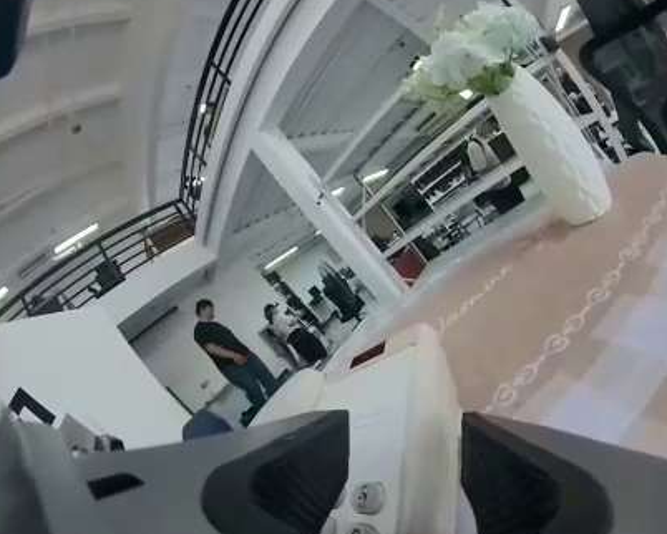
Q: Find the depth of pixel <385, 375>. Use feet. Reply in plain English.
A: Somewhere near 0.5 feet.
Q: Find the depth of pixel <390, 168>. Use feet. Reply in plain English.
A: Somewhere near 20.1 feet.
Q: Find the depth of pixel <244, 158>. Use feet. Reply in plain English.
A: Somewhere near 8.3 feet.
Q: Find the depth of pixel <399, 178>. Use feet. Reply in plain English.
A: Somewhere near 5.6 feet.
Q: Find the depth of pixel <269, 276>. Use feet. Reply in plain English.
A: Somewhere near 17.1 feet.
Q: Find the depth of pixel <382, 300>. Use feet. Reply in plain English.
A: Somewhere near 7.6 feet.
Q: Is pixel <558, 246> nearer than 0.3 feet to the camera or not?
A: no
